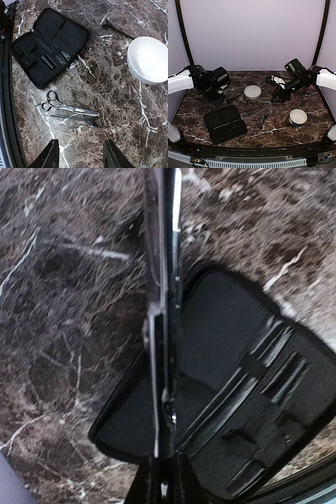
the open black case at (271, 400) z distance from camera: 23 centimetres.
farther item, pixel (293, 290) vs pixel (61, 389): Pixel (61, 389).
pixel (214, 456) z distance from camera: 24 centimetres.
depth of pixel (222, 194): 22 centimetres.
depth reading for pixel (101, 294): 25 centimetres.
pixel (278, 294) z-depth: 22 centimetres.
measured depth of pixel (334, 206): 20 centimetres.
